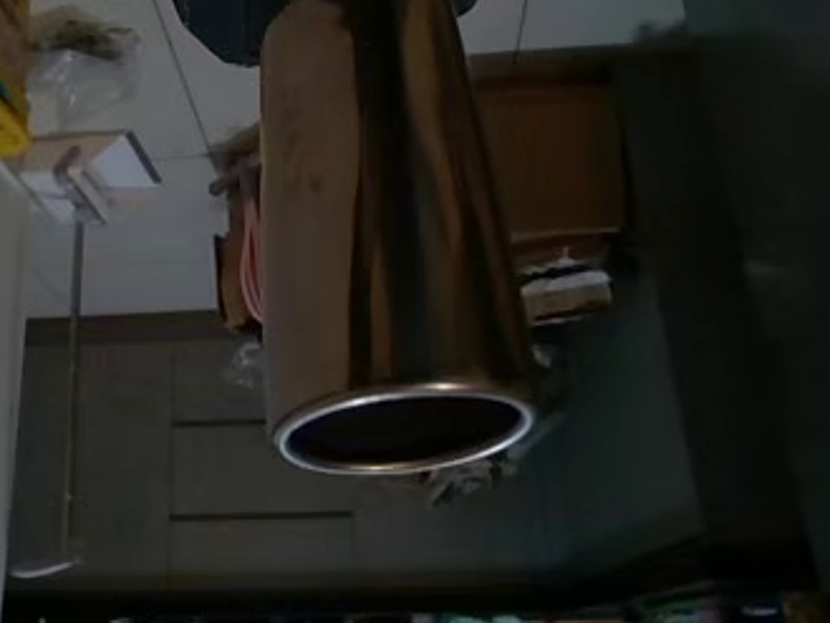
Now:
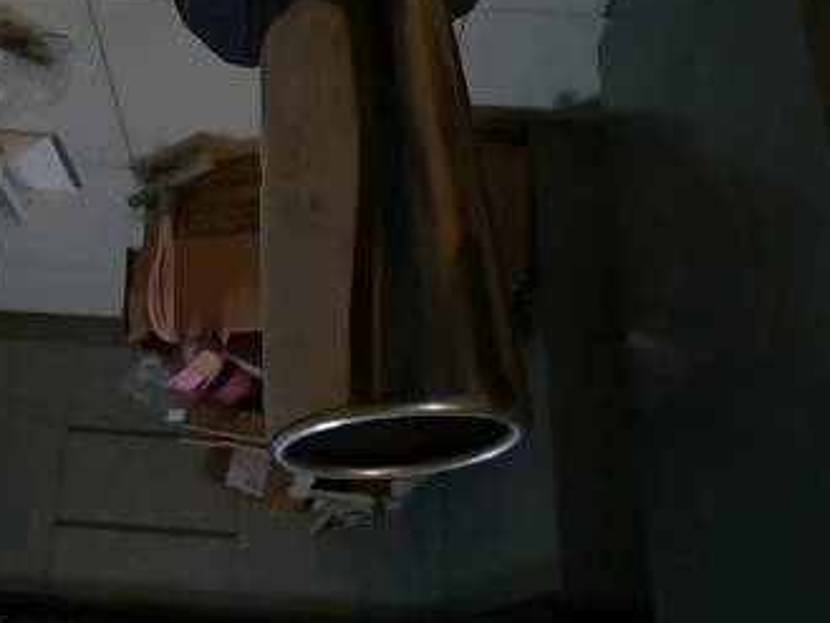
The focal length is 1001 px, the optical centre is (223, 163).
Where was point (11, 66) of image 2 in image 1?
[81, 66]
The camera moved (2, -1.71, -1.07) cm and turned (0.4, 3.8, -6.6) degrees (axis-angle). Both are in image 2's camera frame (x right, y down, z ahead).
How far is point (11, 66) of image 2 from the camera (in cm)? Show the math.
Match in image 1: (81, 66)
Lens distortion: small
Corrected for the turn = (81, 66) rotated by (-0.4, -3.8, 6.6) degrees = (25, 52)
Parallax in x = 25 - 11 = 14 px
Pixels from centre = 25 - 223 = -198 px
Depth = (focal length · move right - pixels from centre · move ahead) / parallax = (1001 · 2 - (-198) · (-1.07)) / 14 = (2002 - 211.86) / 14 = 1790.14 / 14 = 127.9 cm
